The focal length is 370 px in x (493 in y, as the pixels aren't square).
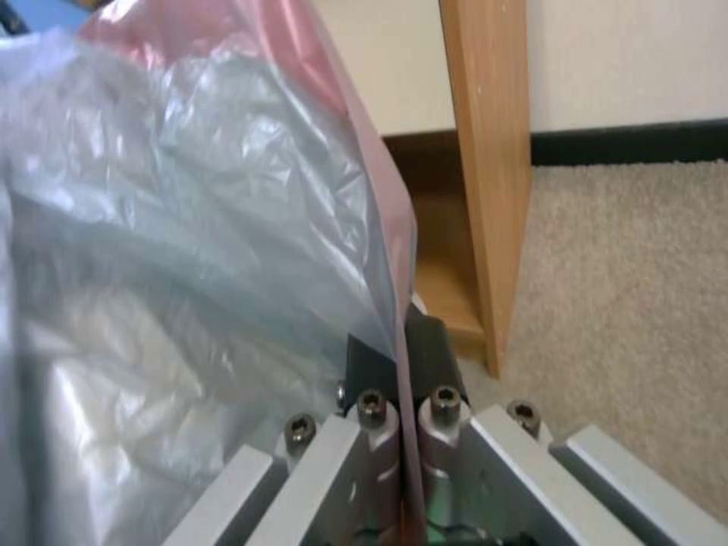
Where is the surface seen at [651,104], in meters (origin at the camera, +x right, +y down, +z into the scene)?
(0.456, -0.203, 0.583)

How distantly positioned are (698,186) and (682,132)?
0.241 feet

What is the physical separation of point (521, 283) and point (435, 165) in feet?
0.695

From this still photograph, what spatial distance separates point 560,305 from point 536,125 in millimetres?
272

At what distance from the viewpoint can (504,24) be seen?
41.6cm

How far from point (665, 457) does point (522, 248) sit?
29.6cm

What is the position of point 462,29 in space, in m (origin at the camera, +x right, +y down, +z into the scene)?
(0.073, -0.138, 0.277)

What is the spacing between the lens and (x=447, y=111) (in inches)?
12.48

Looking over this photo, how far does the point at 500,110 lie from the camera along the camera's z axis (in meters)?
0.412

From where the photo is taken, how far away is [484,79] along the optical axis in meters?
0.340

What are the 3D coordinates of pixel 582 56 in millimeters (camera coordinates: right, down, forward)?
(342, -258, 579)

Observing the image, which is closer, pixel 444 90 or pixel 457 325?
pixel 444 90

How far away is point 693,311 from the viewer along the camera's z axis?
18.56 inches

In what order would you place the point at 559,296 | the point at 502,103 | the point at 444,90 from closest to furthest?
the point at 444,90 → the point at 502,103 → the point at 559,296

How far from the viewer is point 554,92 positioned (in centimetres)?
62.6

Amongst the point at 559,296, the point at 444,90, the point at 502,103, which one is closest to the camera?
the point at 444,90

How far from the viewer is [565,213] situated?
63.1 cm

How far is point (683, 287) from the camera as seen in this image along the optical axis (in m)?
0.491

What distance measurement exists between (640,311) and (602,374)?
0.096 metres

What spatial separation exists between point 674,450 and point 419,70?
408 mm

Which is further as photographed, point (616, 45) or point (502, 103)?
point (616, 45)

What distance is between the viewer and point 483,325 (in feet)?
1.504
